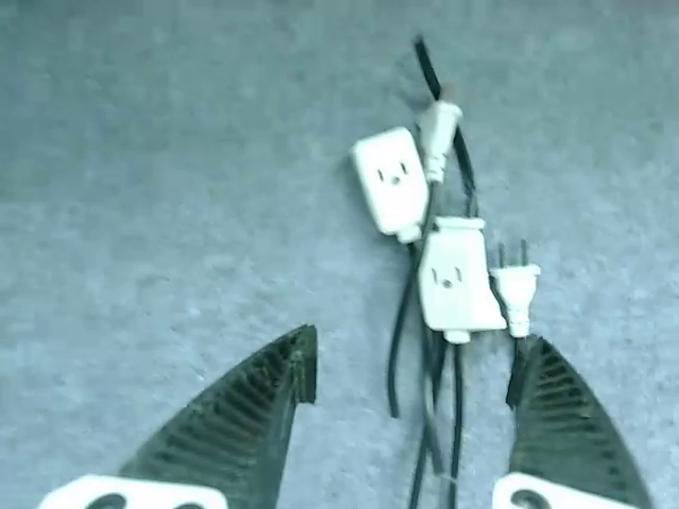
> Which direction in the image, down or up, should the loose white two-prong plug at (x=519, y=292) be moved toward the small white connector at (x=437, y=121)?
up
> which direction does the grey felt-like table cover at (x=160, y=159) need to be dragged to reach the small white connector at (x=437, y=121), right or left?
right
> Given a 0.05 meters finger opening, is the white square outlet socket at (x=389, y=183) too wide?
no
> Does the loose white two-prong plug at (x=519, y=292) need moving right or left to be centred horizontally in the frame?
left
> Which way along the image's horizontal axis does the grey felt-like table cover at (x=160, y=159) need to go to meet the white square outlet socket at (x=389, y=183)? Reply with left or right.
right
